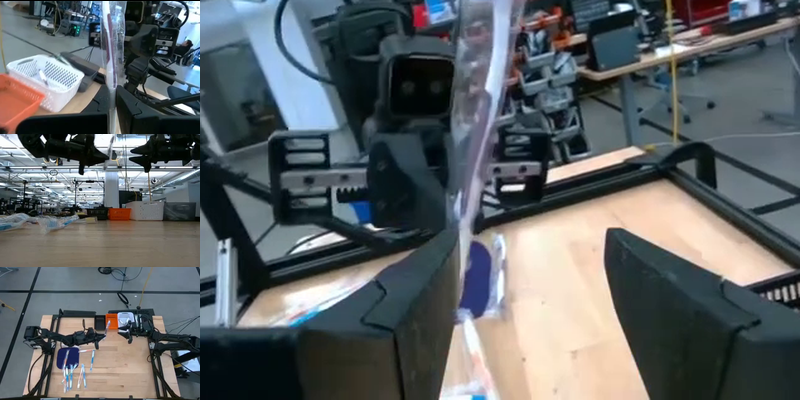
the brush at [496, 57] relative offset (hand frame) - left: 0.9 cm, up: 4.2 cm and forward: 7.4 cm
